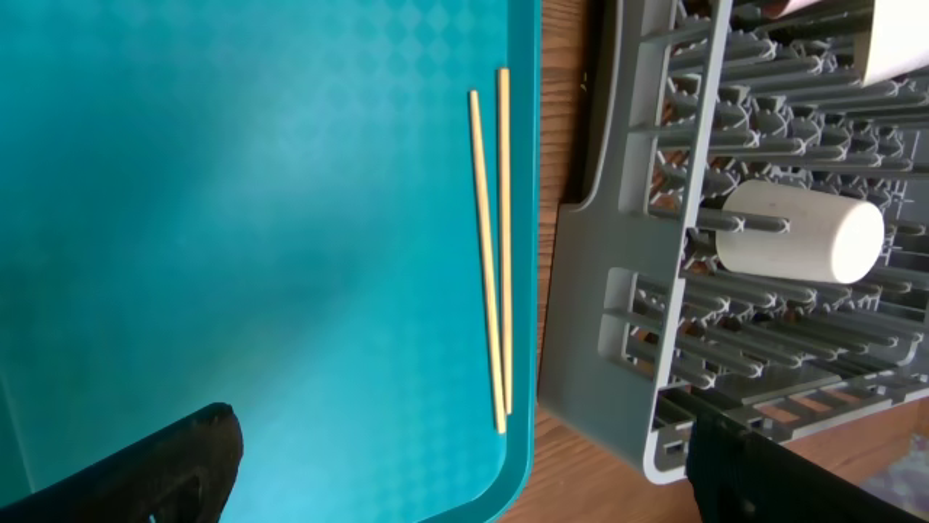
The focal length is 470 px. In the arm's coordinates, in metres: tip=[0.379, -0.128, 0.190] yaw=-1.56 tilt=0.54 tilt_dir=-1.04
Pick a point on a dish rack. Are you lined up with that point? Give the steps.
Dish rack: pixel (733, 102)
Spot straight below the gripper: (304, 260)
Gap right in the picture: about 0.334 m
Gap up in the picture: about 0.107 m
Picture right, in the arm's axes = (cos(yaw), sin(yaw)) = (cos(-1.56), sin(-1.56)) = (0.011, -1.000)
Picture up, in the arm's axes = (-sin(yaw), cos(yaw)) = (1.000, 0.011)
Move = gap right * picture right + gap up * picture up = 0.334 * (0.011, -1.000) + 0.107 * (1.000, 0.011) = (0.111, -0.333) m
Goal = tip + move = (0.379, -0.128) + (0.111, -0.333) = (0.490, -0.461) m
Distance to move = sqrt(0.111^2 + (-0.333)^2) = 0.351 m
Lined up (within 0.02 m)? 0.351 >= 0.02, so no
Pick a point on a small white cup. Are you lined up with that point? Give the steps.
Small white cup: pixel (828, 252)
Spot straight below the gripper: (304, 260)
Gap right in the picture: about 0.317 m
Gap up in the picture: about 0.001 m
Picture right, in the arm's axes = (cos(yaw), sin(yaw)) = (cos(-1.56), sin(-1.56)) = (0.011, -1.000)
Picture up, in the arm's axes = (-sin(yaw), cos(yaw)) = (1.000, 0.011)
Move = gap right * picture right + gap up * picture up = 0.317 * (0.011, -1.000) + 0.001 * (1.000, 0.011) = (0.004, -0.317) m
Goal = tip + move = (0.379, -0.128) + (0.004, -0.317) = (0.383, -0.445) m
Distance to move = sqrt(0.004^2 + (-0.317)^2) = 0.317 m
Lined up (within 0.02 m)? 0.317 >= 0.02, so no
